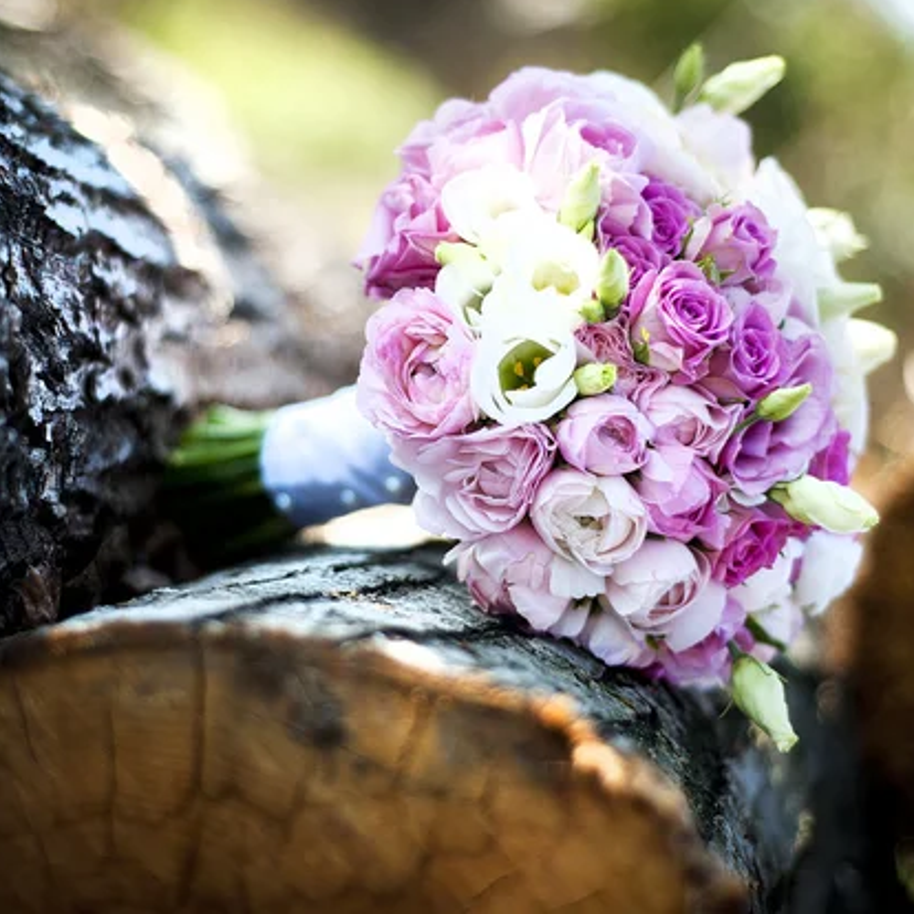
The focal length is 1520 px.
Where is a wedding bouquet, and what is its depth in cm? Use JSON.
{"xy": [594, 378], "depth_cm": 54.3}
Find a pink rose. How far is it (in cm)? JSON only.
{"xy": [477, 477], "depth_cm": 56.6}
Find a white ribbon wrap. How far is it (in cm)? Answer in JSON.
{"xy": [327, 462], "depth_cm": 70.8}
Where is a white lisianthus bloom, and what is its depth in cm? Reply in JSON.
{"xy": [539, 268], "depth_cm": 56.3}
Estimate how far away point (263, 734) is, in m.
0.46
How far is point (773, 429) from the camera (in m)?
0.56
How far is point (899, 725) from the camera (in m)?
0.93
